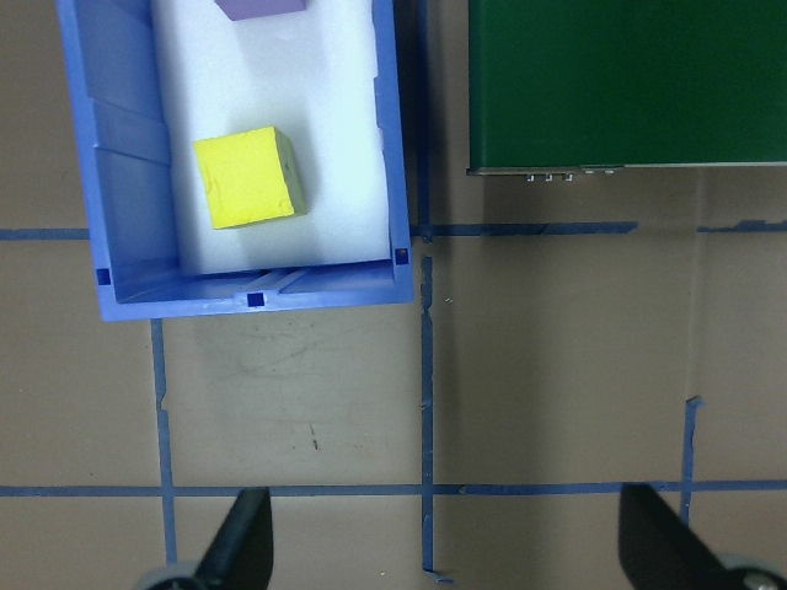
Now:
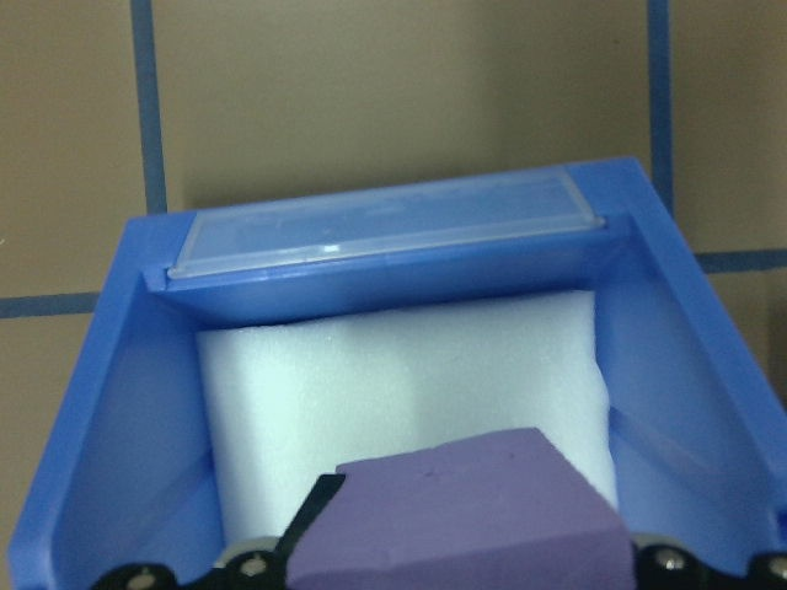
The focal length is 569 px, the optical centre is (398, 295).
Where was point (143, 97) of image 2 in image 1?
out of view
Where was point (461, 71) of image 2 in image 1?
out of view
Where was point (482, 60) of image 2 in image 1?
out of view
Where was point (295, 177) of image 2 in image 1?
out of view
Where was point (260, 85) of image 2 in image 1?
out of view
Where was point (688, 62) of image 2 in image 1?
out of view
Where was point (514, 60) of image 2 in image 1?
out of view
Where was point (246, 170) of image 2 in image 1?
out of view
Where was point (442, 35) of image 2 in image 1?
out of view
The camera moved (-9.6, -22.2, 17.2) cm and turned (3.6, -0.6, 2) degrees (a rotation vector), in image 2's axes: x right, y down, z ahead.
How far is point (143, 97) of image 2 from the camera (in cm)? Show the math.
Match in image 1: out of view, so can't triangulate
Depth by eye ≈ 30.3 cm
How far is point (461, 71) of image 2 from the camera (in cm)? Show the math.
Match in image 1: out of view, so can't triangulate
Depth by eye ≈ 29.9 cm
